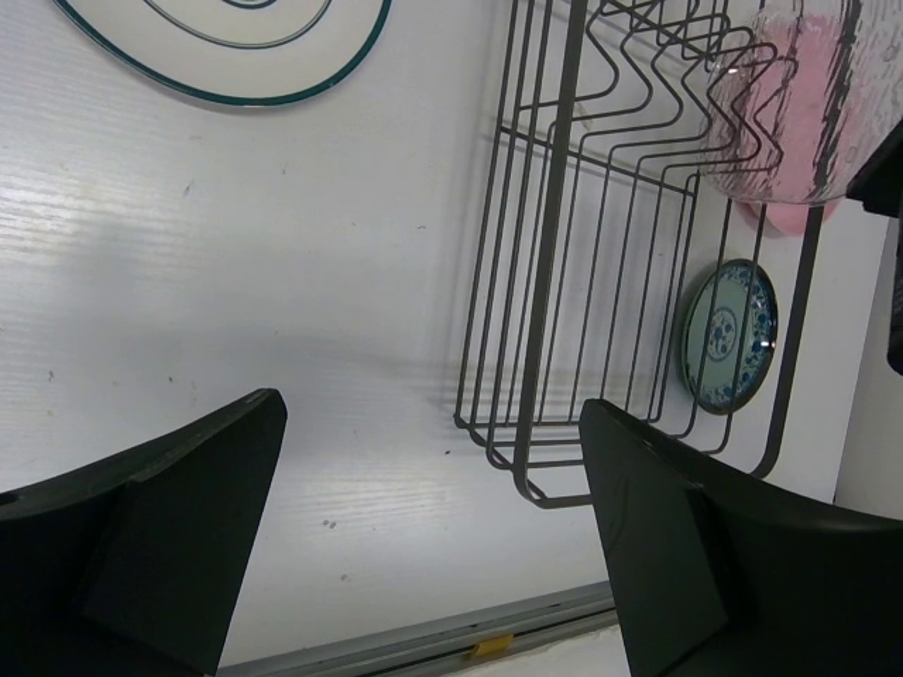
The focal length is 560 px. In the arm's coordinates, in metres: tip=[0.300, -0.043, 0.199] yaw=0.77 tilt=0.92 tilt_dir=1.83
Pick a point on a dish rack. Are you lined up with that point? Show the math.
Dish rack: pixel (603, 226)
Spot straight below the gripper: (260, 338)
Gap right in the picture ≈ 0.262 m
Gap up in the picture ≈ 0.075 m
Picture right, in the arm's axes = (cos(yaw), sin(yaw)) = (cos(0.77), sin(0.77)) = (0.718, 0.696)
Picture up, in the arm's axes = (-sin(yaw), cos(yaw)) = (-0.696, 0.718)
Move = gap right · picture right + gap up · picture up = 0.262 · (0.718, 0.696) + 0.075 · (-0.696, 0.718) = (0.136, 0.236) m
Target = tip + move = (0.300, -0.043) + (0.136, 0.236) = (0.436, 0.193) m
Length of the move = √(0.136² + 0.236²) = 0.272 m
Lined up (within 0.02 m)? 0.272 ≥ 0.02, so no
